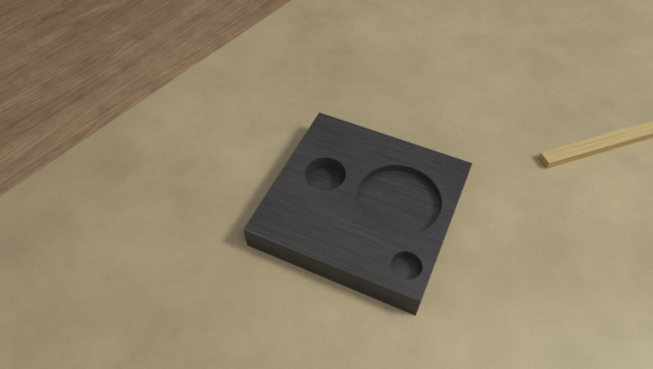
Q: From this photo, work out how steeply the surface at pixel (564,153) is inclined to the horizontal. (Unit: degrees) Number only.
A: 1
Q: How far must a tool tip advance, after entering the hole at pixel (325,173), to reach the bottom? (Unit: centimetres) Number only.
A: 1.1
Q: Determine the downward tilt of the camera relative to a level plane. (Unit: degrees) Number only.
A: 54
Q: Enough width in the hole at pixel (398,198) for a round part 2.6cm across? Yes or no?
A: yes
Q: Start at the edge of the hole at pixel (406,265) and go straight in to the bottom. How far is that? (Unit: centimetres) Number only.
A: 0.8
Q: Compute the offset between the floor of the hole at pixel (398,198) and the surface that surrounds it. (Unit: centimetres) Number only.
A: 0.6
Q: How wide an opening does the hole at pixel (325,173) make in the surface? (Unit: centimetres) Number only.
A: 2.5
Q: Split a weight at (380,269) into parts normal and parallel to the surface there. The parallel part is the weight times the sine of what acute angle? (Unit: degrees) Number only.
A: 0
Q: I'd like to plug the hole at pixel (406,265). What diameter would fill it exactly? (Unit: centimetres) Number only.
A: 1.7
